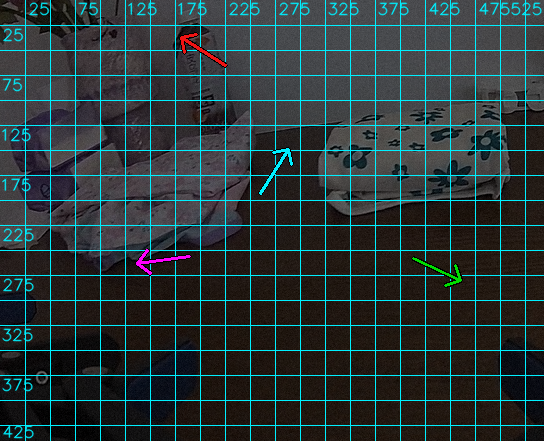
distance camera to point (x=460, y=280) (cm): 30.0
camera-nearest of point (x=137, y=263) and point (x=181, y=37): point (x=137, y=263)
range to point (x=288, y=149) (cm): 62.9
